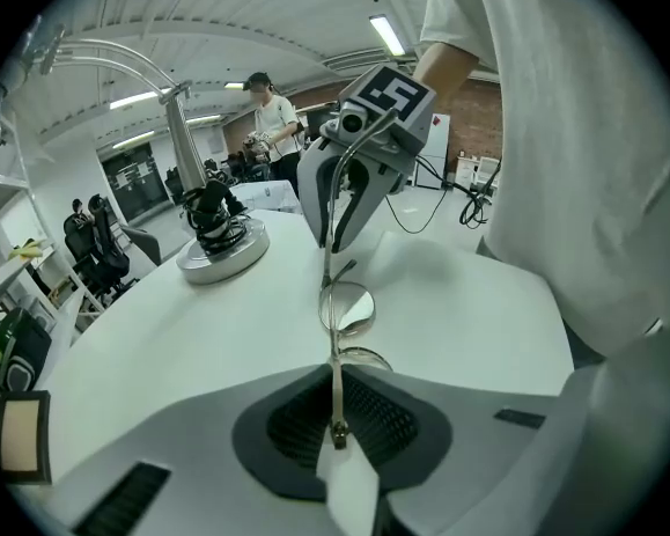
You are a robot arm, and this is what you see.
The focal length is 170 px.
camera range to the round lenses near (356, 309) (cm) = 16.0
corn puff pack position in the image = not in frame
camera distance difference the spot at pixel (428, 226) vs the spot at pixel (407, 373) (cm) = 205.0
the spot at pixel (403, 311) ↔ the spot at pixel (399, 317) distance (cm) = 0.8
